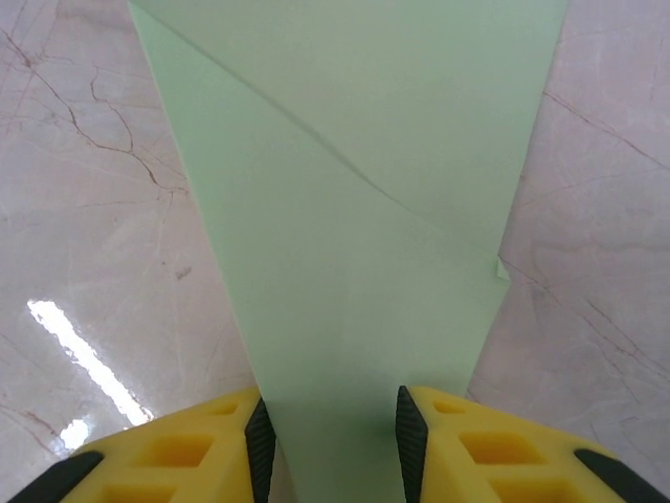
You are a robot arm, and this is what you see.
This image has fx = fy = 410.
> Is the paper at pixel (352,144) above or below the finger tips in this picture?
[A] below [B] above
B
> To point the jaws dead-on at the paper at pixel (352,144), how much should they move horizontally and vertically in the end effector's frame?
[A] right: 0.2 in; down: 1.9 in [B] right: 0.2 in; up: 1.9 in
B
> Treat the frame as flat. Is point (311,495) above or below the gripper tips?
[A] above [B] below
B
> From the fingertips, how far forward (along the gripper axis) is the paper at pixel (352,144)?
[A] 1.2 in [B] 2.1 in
B
